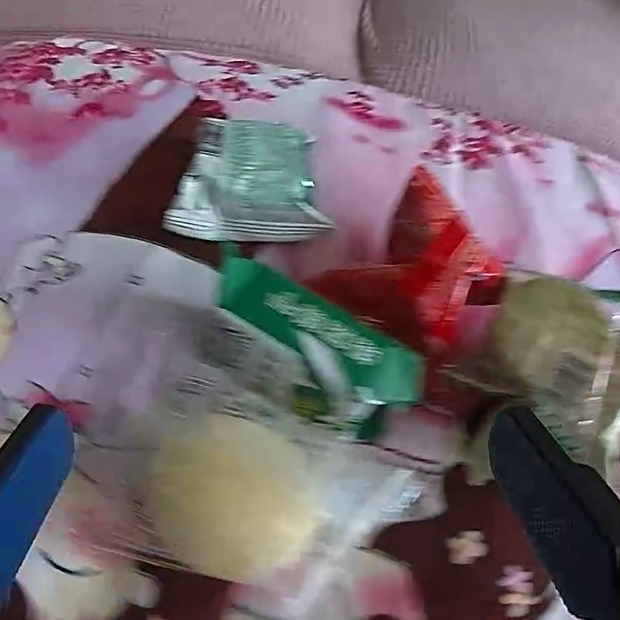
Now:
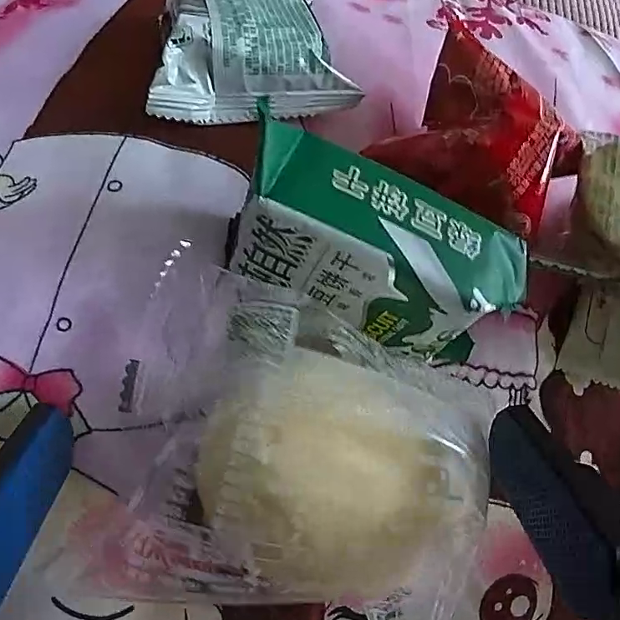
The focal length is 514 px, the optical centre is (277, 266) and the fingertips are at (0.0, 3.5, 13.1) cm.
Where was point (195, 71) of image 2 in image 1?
[205, 201]
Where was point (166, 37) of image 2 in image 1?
[188, 171]
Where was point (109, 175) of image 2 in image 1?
[133, 271]
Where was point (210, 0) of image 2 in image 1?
[226, 139]
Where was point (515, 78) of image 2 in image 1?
[453, 222]
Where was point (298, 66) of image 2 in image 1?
[281, 204]
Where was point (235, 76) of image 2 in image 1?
[233, 208]
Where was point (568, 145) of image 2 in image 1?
[485, 282]
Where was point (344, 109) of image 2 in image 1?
[317, 237]
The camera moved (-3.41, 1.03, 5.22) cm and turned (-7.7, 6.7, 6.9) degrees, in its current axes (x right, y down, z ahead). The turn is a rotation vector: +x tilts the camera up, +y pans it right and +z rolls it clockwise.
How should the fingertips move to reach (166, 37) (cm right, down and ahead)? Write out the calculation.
In image 1: (188, 171)
Lens distortion: too large to triangulate
Depth ≈ 15.2 cm
Right of the camera ≈ -3.6 cm
Down from the camera ≈ -7.4 cm
From the fingertips = (right, down, depth) − fingertips = (-3.6, -7.4, 15.2) − (0.0, 3.5, 13.1) = (-3.6, -10.9, 2.1) cm
Between the fingers? no
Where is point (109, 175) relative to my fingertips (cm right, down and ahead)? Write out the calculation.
In image 1: (133, 271)
Lens distortion: too large to triangulate
Depth ≈ 14.7 cm
Right of the camera ≈ -5.1 cm
Down from the camera ≈ -2.7 cm
From the fingertips = (right, down, depth) − fingertips = (-5.1, -2.7, 14.7) − (0.0, 3.5, 13.1) = (-5.1, -6.2, 1.6) cm
Between the fingers? no
